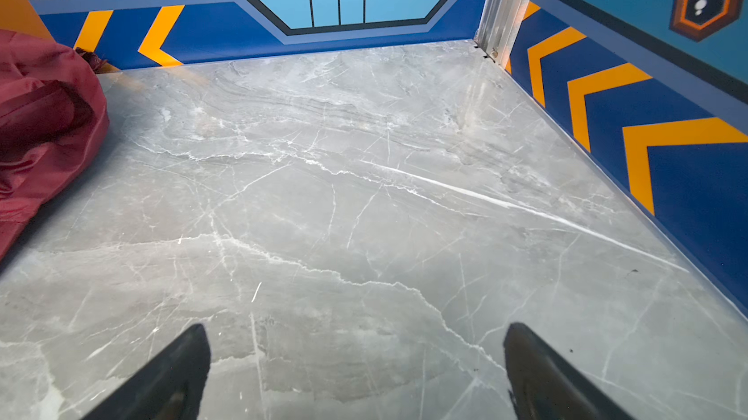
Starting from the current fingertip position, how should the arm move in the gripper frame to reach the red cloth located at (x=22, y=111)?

Left 26.7cm, up 1.6cm and forward 17.7cm.

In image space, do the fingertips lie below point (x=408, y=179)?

Yes.

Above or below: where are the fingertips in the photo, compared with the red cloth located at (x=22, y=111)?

Below.

